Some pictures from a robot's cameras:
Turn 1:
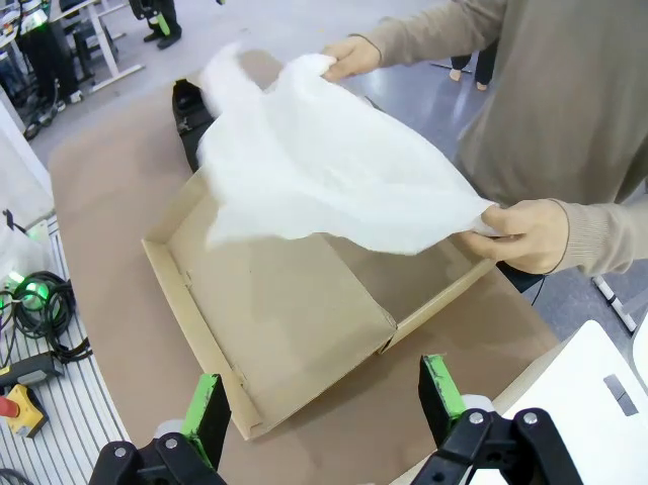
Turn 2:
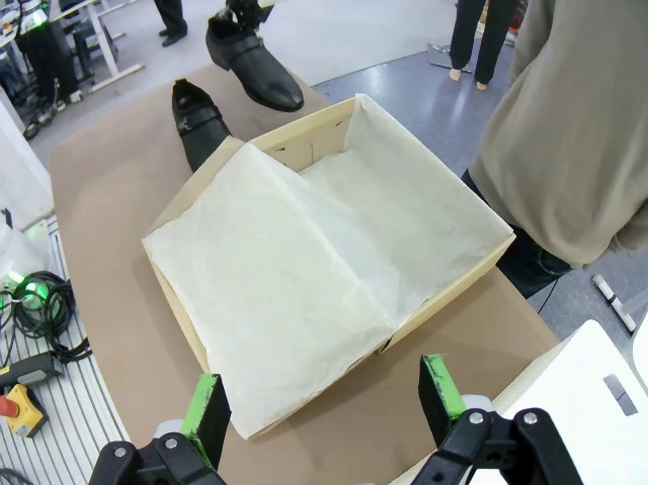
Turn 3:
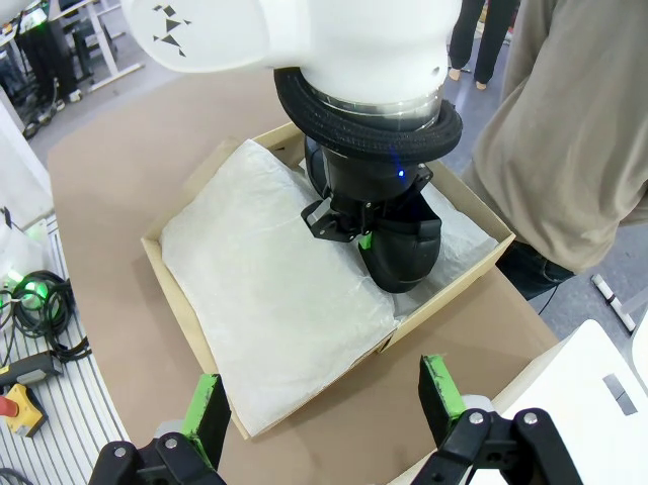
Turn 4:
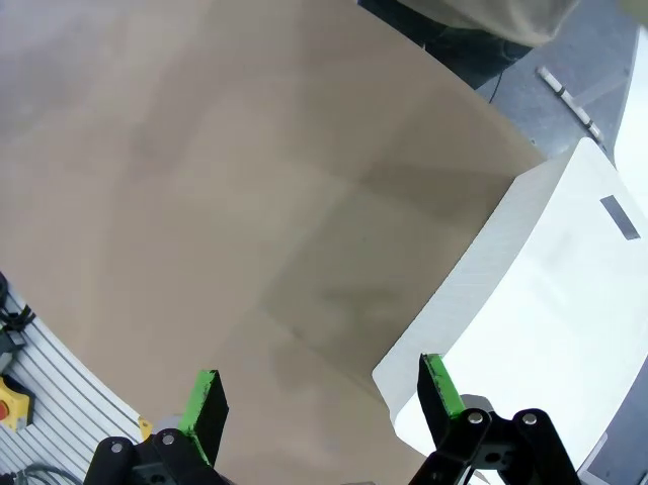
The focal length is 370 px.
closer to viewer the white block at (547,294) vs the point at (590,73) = white block at (547,294)
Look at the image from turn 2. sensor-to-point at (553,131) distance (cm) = 39
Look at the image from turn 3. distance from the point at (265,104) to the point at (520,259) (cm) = 57
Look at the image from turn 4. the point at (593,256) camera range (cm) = 30
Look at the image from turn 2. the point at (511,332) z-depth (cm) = 44
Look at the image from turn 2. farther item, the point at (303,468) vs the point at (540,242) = point at (540,242)
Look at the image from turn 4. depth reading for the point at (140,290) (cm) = 42
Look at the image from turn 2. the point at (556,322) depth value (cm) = 105
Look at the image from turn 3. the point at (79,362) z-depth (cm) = 63
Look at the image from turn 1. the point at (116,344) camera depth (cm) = 51
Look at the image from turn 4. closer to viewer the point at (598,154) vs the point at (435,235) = point at (598,154)
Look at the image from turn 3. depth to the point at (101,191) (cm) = 67
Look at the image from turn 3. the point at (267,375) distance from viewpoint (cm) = 39
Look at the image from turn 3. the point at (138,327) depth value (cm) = 52
